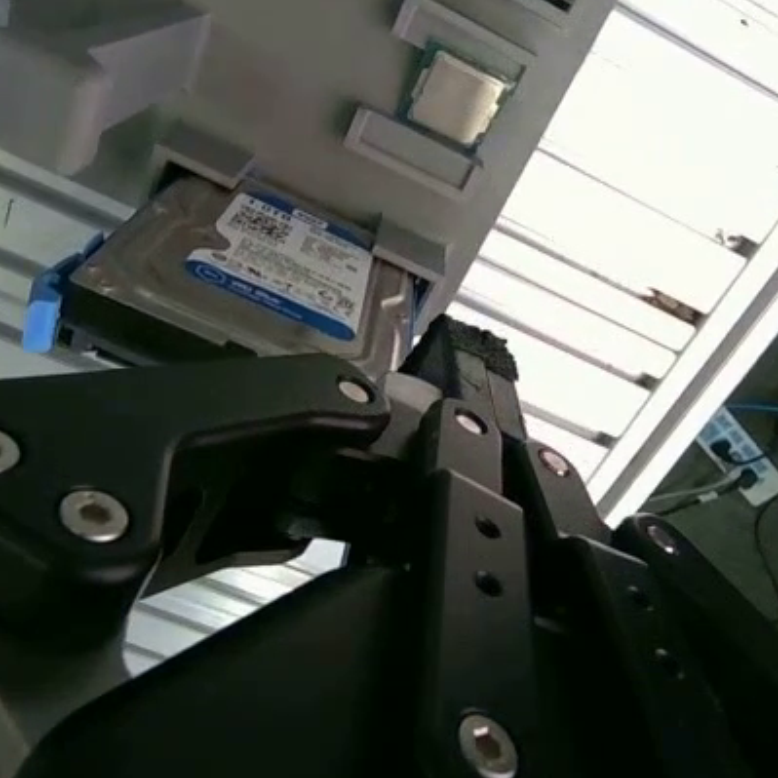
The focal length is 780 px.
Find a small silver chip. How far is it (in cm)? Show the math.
Location: (455, 102)
Opposite edges: (418, 81), (494, 118)
Size in the image = √((494 − 418)² + (118 − 81)²) = 85 px
True size ≈ 3.4 cm
Depth = focal length × true size / size in the image = 780 × 3.4 / 85 = 31.2 cm
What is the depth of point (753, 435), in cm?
136.5
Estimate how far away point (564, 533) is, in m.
0.109
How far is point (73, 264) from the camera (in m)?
0.222
